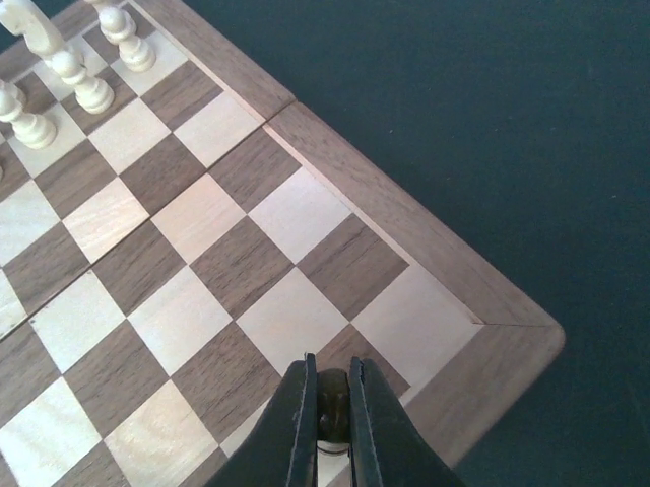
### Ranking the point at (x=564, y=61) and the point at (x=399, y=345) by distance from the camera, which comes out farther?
the point at (x=564, y=61)

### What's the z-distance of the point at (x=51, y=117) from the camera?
roughly 19.1 centimetres

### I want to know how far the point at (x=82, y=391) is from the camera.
roughly 14.5 centimetres

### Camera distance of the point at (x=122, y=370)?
roughly 14.6 centimetres

